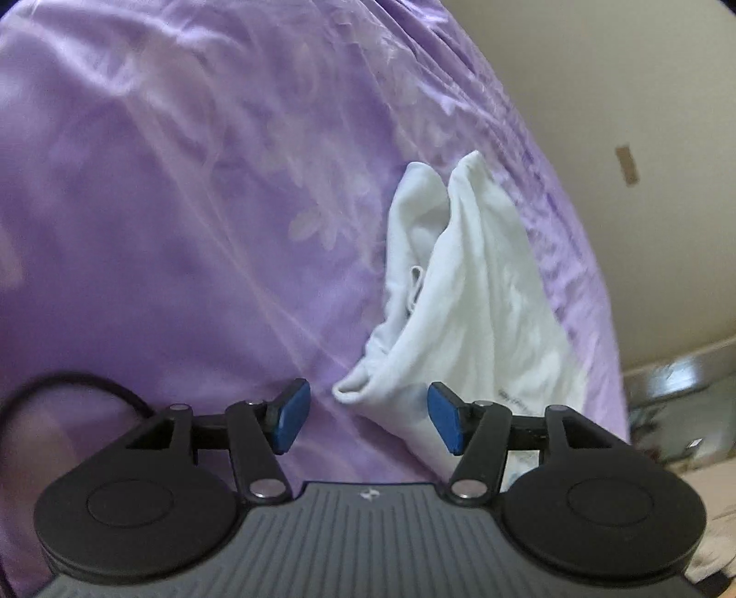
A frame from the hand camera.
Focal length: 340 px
Estimate, in the real 3D scene, the distance from the bed at column 184, row 207 to the spot at pixel column 320, row 57.
6.6 inches.
Report the depth value at the spot at pixel column 143, row 61.
3.7 inches.
From this vantage point, how far off is the bed at column 184, row 207?
4.6 inches.
What's the z-distance of the spot at pixel column 660, row 240 from the camera?
61.9 inches.
From the camera, how far is the spot at pixel column 271, row 150?
6.6 inches.
What is the depth value of the spot at pixel column 547, row 205?
31.9 inches.
The spot at pixel column 364, row 236 and the spot at pixel column 289, row 577: which one is nearer to the camera?
The spot at pixel column 289, row 577.
In three-dimensional space, how far apart are the spot at pixel column 364, row 236 and the spot at pixel column 547, row 205?
31.3 inches.
